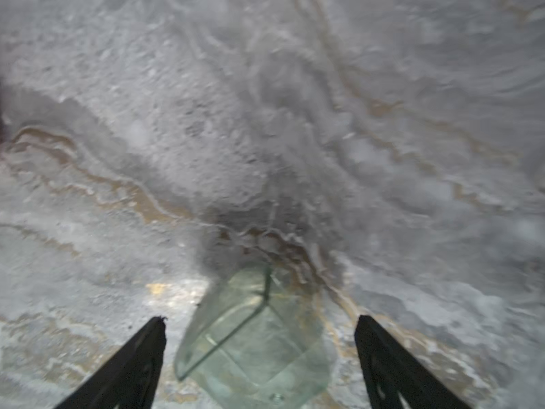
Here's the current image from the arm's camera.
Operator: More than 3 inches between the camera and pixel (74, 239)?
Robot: Yes
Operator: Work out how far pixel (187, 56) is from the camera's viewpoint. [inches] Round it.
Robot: About 4 inches
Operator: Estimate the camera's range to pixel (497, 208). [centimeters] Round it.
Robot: About 11 centimeters
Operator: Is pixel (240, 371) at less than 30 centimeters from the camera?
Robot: Yes
